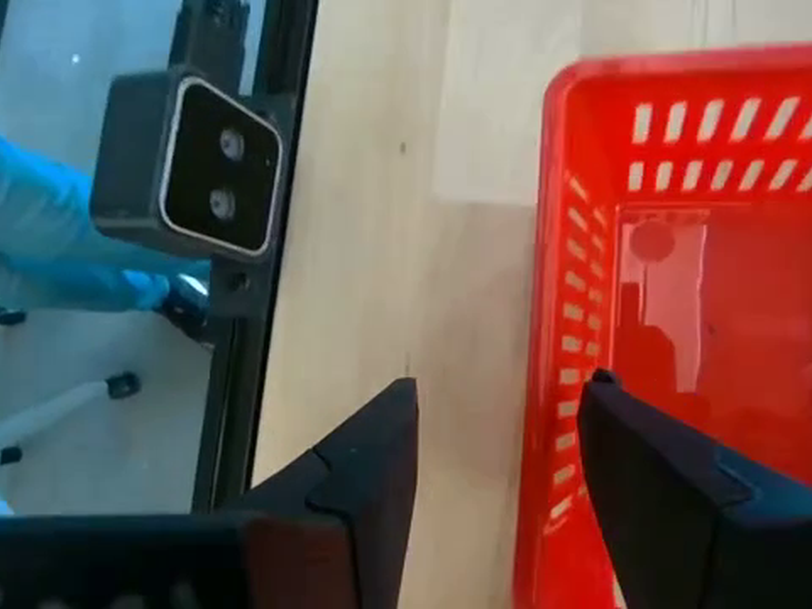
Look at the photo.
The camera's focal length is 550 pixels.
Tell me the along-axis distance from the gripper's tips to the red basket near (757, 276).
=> About 4.7 centimeters.
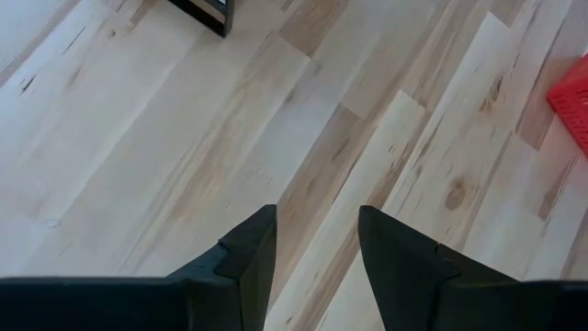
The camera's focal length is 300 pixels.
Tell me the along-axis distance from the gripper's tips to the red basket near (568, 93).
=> About 22.8 centimeters.
